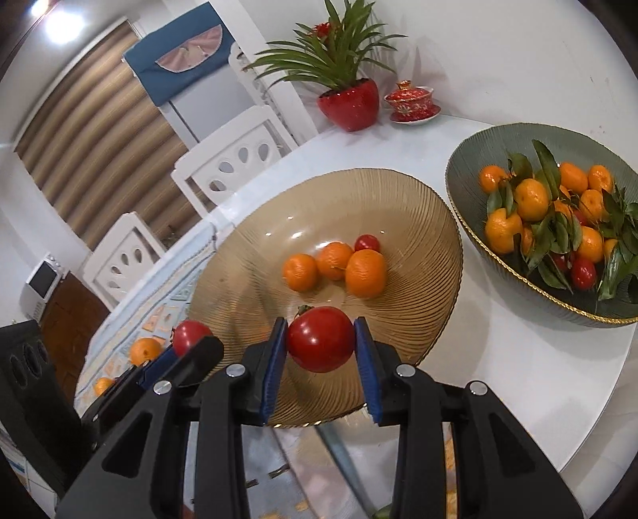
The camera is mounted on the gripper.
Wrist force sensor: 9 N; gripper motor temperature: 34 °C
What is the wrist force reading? 9 N
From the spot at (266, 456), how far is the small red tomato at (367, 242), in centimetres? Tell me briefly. Estimated: 22.6cm.
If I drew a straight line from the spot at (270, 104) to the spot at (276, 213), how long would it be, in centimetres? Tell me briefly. It's about 69.6cm.
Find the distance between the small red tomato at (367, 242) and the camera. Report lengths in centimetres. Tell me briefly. Around 24.9cm.
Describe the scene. A robot gripper reaches over a round white table holding an amber glass bowl with a few small oranges and tomatoes. A dark green bowl of oranges with leaves sits to the right, with a red potted plant and a lidded red cup behind. White chairs and a brown window blind are in the background.
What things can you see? Bowls, oranges, tomatoes, a potted plant, a lidded cup, chairs, a table
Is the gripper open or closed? The gripper looks open, with a gap between its two blue-padded fingers.
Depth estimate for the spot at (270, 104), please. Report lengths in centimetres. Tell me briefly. I'd estimate 75.9cm.
